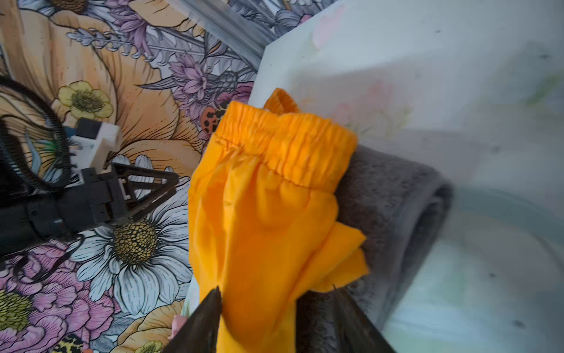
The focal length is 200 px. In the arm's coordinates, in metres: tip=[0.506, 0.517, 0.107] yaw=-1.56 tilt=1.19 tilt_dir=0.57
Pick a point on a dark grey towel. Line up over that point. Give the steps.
Dark grey towel: at (394, 195)
Where the gripper would land: (274, 299)
Gap right in the image ≈ 0.047 m
Gap up in the image ≈ 0.047 m
Image right, in the arm's axes = (cos(yaw), sin(yaw)) = (cos(-1.56), sin(-1.56)) = (0.011, -1.000)
Image up, in the arm's axes = (-sin(yaw), cos(yaw)) = (1.000, 0.011)
Move = gap right × image right + gap up × image up = 0.047 × (0.011, -1.000) + 0.047 × (1.000, 0.011) = (0.048, -0.046) m
Target = tip + move = (0.506, 0.517) + (0.048, -0.046) = (0.554, 0.471) m
Length of the move = √(0.048² + (-0.046)²) = 0.066 m
Lined up to begin with (within 0.02 m)? 0.066 ≥ 0.02, so no
